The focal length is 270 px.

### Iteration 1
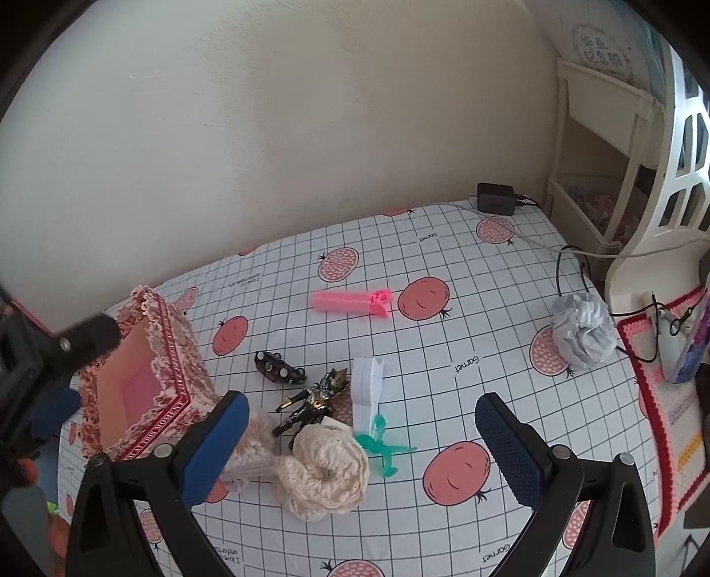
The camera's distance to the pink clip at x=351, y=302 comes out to 0.346 meters.
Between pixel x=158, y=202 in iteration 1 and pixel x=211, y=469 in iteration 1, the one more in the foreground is pixel x=211, y=469 in iteration 1.

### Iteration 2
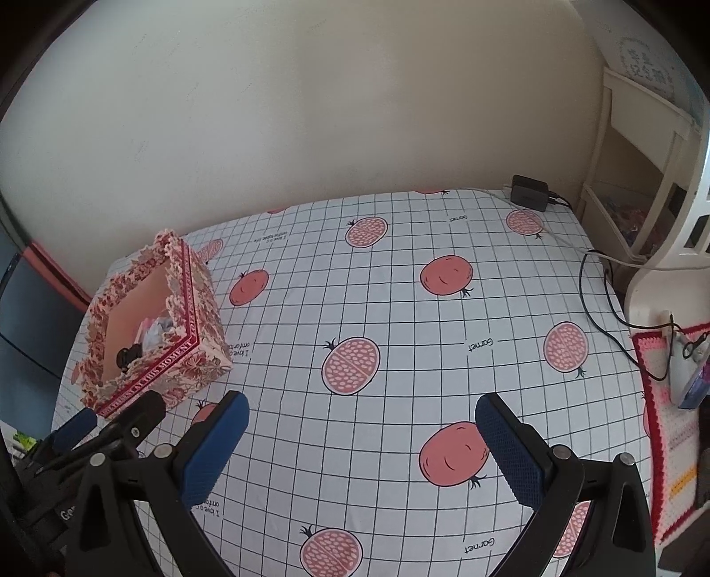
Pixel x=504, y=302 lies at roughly 0.296 meters from the camera.
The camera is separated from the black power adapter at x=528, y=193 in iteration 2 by 0.353 meters.
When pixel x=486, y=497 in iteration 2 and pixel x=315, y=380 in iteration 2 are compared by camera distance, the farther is pixel x=315, y=380 in iteration 2.
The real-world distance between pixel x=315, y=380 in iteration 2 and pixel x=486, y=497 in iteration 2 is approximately 0.220 meters.
